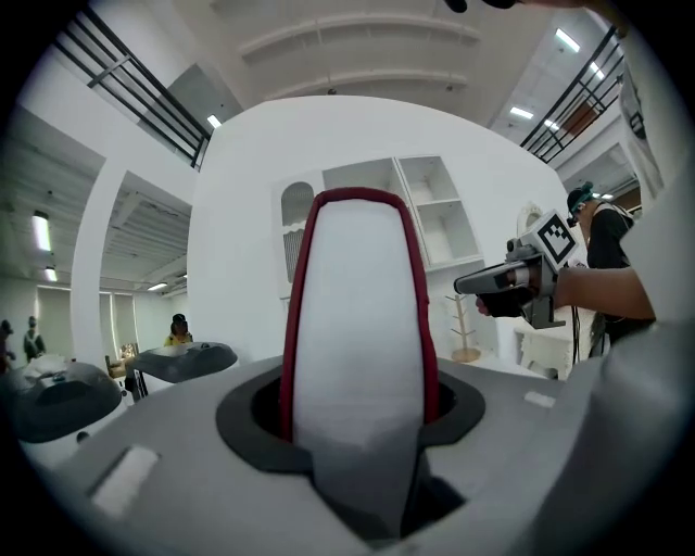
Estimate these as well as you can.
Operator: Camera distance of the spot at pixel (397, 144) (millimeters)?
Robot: ~989 millimeters
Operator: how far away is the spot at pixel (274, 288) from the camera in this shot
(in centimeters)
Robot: ~96.6 centimeters
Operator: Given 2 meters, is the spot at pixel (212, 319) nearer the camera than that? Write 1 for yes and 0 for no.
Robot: 1
